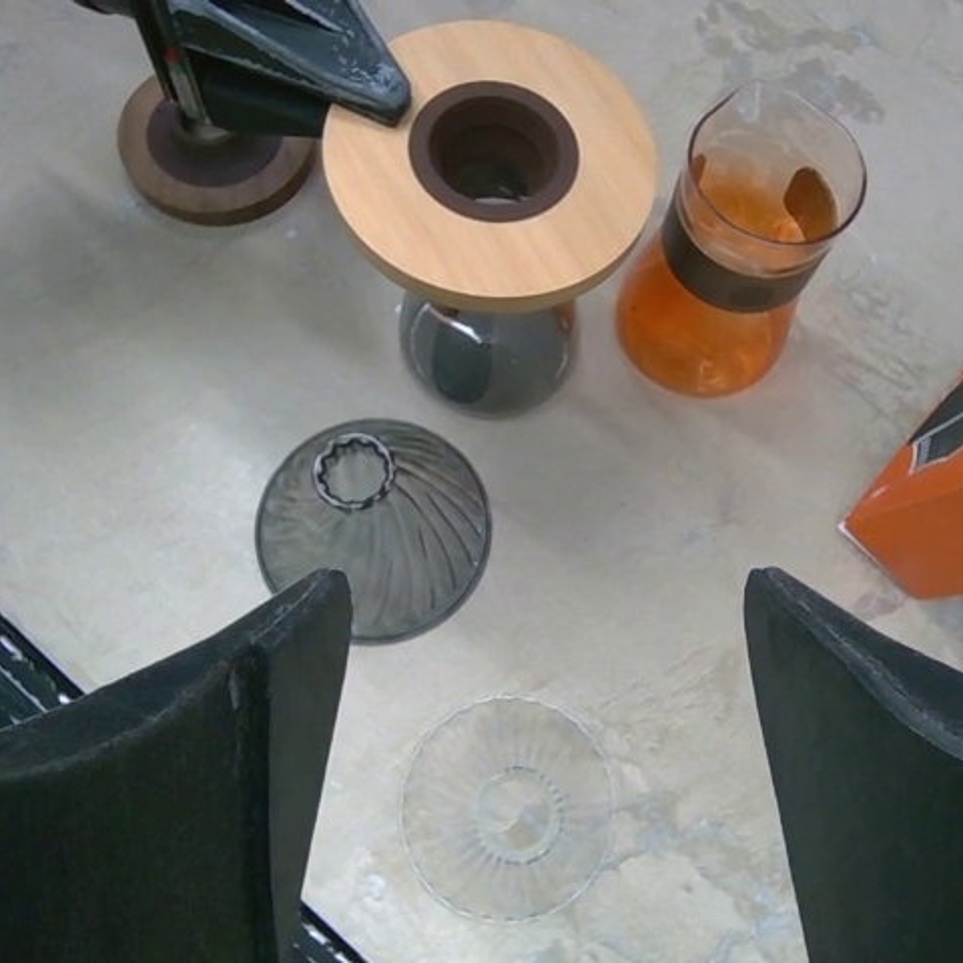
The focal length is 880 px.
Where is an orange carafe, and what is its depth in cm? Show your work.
Pixel: (767, 199)
Opposite edges: (660, 385), (811, 106)
Size in the image = sqrt((811 - 660)^2 + (385 - 106)^2) = 317 px
True size: about 14.2 cm
Depth = focal length * true size / size in the image = 880 * 14.2 / 317 = 39.4 cm
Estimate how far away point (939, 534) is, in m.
0.371
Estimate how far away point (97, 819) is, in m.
0.068
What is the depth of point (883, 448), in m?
0.449
